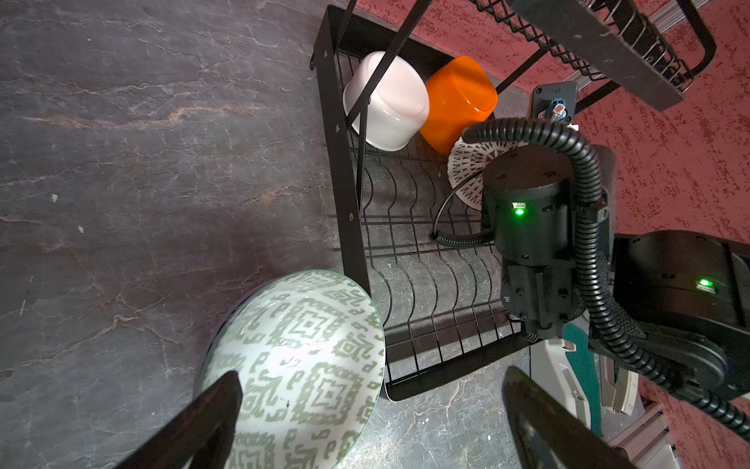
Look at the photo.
Would getting the pale green patterned bowl at (300, 341) to the orange bowl at (462, 93) involve moving it closer to the camera or farther from the camera?
A: farther
B: closer
A
In a straight line, is the white bowl at (399, 100) more than 160 millimetres from where the gripper's fingertips are?
A: No
B: Yes
B
Is moving the gripper left a move away from the pale green patterned bowl at (300, 341)?
A: Yes
B: No
B
In image coordinates, is the orange bowl at (462, 93) located right or left of the pale green patterned bowl at (300, 341)?
A: right
B: left
A
down or up in the image to keep the gripper away from the orange bowl at (462, 93)?
A: down
B: up
A
The orange bowl at (462, 93) won't move. To reach it, does the pale green patterned bowl at (300, 341) go up or down in the image?
A: up
B: down
A
